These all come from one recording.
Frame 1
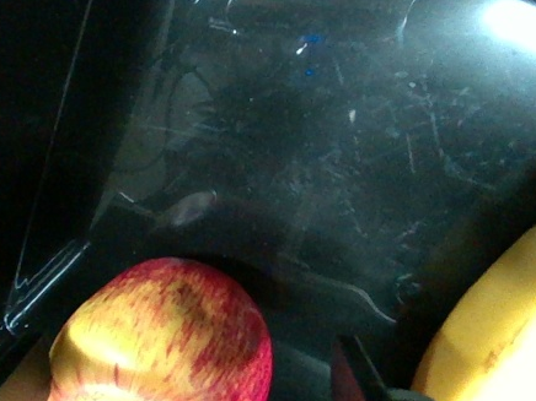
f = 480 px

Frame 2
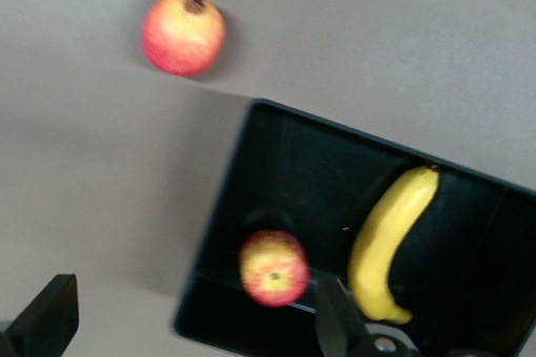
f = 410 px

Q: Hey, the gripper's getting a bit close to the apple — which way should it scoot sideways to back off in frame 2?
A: right
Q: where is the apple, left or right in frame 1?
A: left
